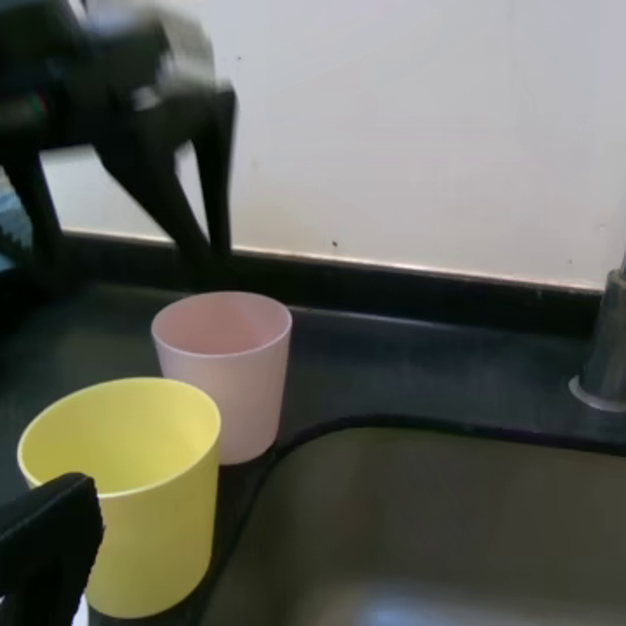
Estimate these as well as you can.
In image terms, to be aligned with the gripper, the yellow cup located at x=127, y=470 must travel to the right.
From the camera's view, the hand is located, with respect to the pink cup located at x=225, y=369, on the right.
the on-screen vertical direction for getting the yellow cup located at x=127, y=470 to the pink cup located at x=225, y=369 is up
